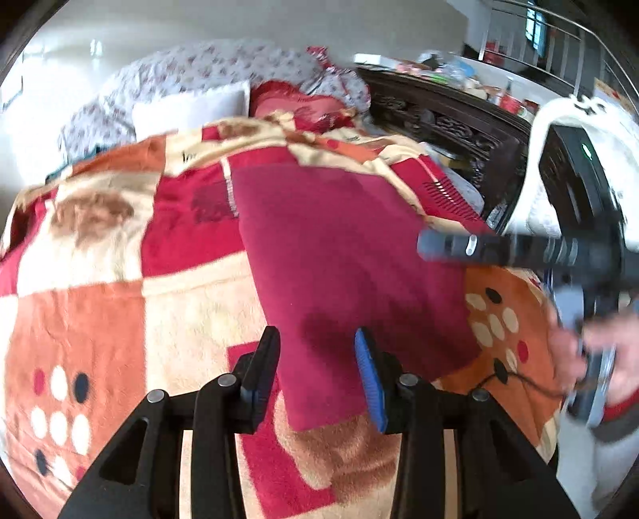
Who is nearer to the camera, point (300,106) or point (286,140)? point (286,140)
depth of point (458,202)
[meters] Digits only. 0.513
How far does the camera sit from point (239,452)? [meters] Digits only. 0.134
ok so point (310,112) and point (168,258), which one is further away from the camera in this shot point (310,112)
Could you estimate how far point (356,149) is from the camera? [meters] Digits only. 0.532
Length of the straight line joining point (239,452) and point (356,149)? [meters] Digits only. 0.596
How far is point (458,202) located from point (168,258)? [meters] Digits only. 0.595
